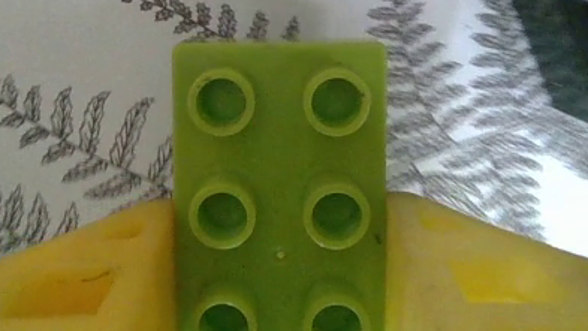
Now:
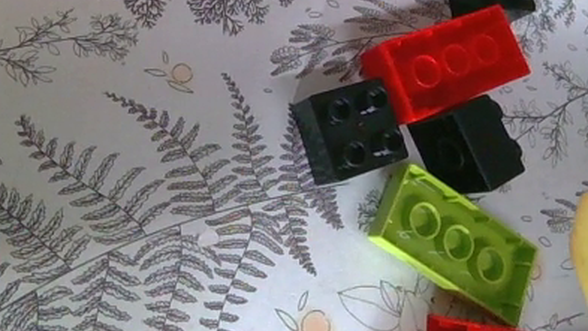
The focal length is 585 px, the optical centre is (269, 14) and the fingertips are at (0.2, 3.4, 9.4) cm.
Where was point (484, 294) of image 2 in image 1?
out of view
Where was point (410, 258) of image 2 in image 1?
out of view
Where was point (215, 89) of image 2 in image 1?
out of view
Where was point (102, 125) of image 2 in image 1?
[112, 50]
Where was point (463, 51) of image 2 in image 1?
out of view
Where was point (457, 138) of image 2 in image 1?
out of view
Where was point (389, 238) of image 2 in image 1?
out of view
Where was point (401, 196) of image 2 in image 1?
out of view
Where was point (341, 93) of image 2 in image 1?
out of view
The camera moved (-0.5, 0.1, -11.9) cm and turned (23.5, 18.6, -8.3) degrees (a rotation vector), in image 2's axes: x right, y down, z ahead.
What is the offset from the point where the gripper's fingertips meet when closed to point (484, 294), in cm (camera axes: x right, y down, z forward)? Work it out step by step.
Same point in image 1: out of view, so can't triangulate
Depth: about 21.7 cm
Right of the camera = (x - centre x) * depth / focal length = (484 - 269) * 21.7 / 585 = 8.0 cm
Down from the camera = (y - centre y) * depth / focal length = (294 - 14) * 21.7 / 585 = 10.4 cm
From the fingertips = (right, down, depth) - fingertips = (8.0, 10.4, 21.7) - (0.2, 3.4, 9.4) = (7.8, 7.0, 12.3) cm
Between the fingers? no
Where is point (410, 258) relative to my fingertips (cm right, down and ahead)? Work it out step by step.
Same point in image 1: out of view, so can't triangulate
Depth: about 20.6 cm
Right of the camera = (x - centre x) * depth / focal length = (410 - 269) * 20.6 / 585 = 5.0 cm
Down from the camera = (y - centre y) * depth / focal length = (258 - 14) * 20.6 / 585 = 8.6 cm
From the fingertips = (right, down, depth) - fingertips = (5.0, 8.6, 20.6) - (0.2, 3.4, 9.4) = (4.8, 5.2, 11.2) cm
Between the fingers? no
